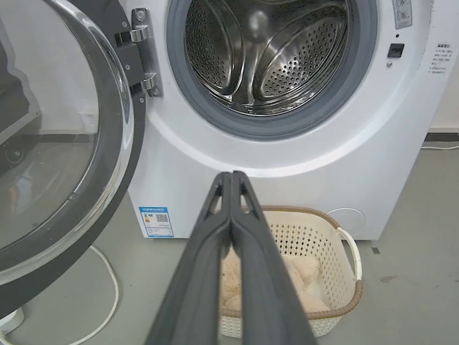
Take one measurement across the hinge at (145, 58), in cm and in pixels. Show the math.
True size: about 13.8 cm
Opposite edges: (137, 8), (152, 96)
Size in the image = sqrt((152 - 137)^2 + (96 - 8)^2) = 89 px
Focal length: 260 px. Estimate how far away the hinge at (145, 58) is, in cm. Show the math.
Depth = focal length * true size / size in the image = 260 * 13.8 / 89 = 40.3 cm
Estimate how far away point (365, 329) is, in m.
0.52
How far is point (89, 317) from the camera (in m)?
0.55
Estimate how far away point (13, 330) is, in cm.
52.7
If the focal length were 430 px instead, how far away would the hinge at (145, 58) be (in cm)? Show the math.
Depth = focal length * true size / size in the image = 430 * 13.8 / 89 = 66.7 cm
